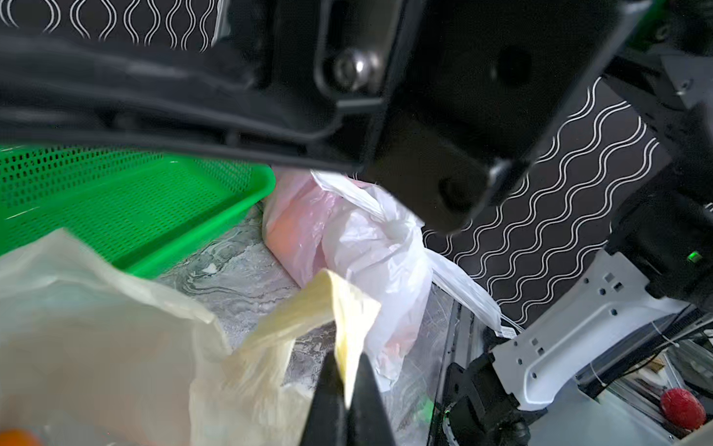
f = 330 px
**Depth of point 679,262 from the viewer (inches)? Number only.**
11.2

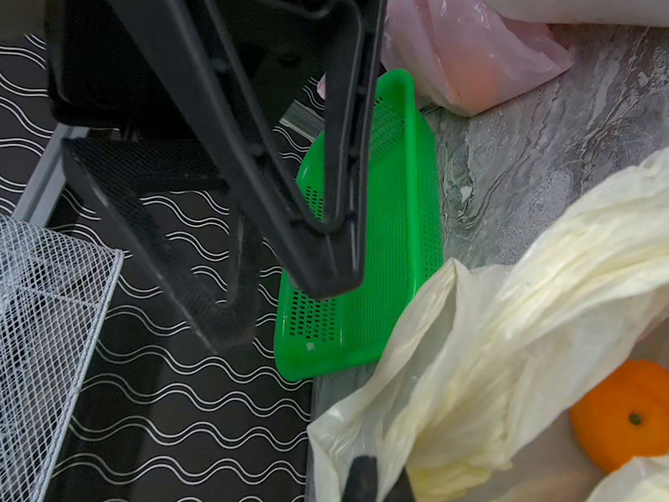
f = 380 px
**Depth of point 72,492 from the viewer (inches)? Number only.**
17.3

